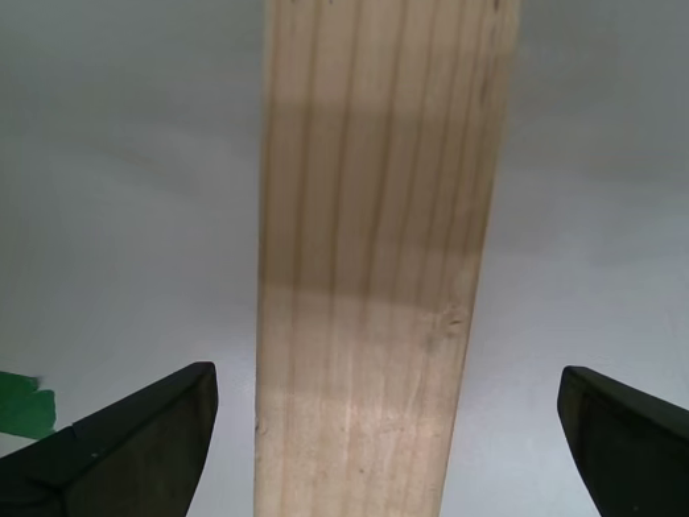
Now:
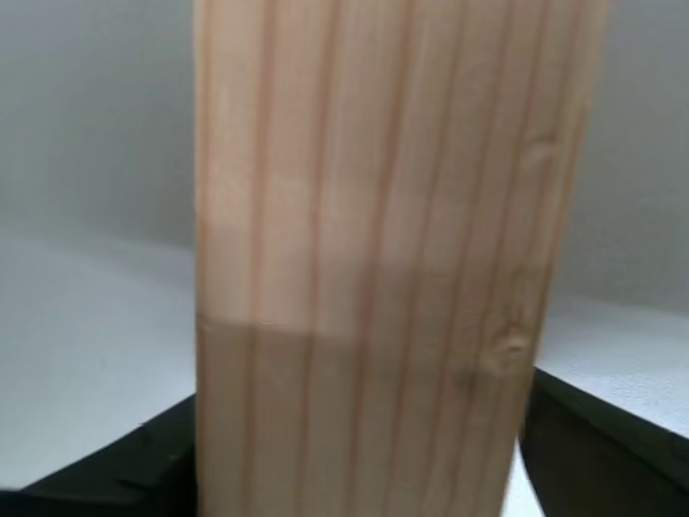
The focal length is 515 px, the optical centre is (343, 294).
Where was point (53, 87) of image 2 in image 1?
[115, 123]
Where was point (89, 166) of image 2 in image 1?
[143, 185]
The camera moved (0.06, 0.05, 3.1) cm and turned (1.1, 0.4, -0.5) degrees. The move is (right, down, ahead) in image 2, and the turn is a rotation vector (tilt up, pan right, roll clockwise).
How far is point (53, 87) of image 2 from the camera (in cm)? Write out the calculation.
Same point in image 1: (115, 123)
Lens distortion: small
Corrected for the turn = (115, 123) rotated by (-1.1, -0.4, 0.5) degrees = (114, 131)
Disparity in x = 114 - 53 = 61 px
Pixels from centre = 114 - 343 = -229 px
Depth = (focal length × move right - pixels from centre × move ahead) / disparity = (515 × 0.06 - (-229) × 3.1) / 61 = (30.9 - (-709.9)) / 61 = 740.8 / 61 = 12.1 cm
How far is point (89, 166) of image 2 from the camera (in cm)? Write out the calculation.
Same point in image 1: (143, 185)
Lens distortion: small
Corrected for the turn = (143, 185) rotated by (-1.1, -0.4, 0.5) degrees = (141, 193)
Disparity in x = 141 - 89 = 52 px
Pixels from centre = 141 - 343 = -202 px
Depth = (focal length × move right - pixels from centre × move ahead) / disparity = (515 × 0.06 - (-202) × 3.1) / 52 = (30.9 - (-626.2)) / 52 = 657.1 / 52 = 12.6 cm
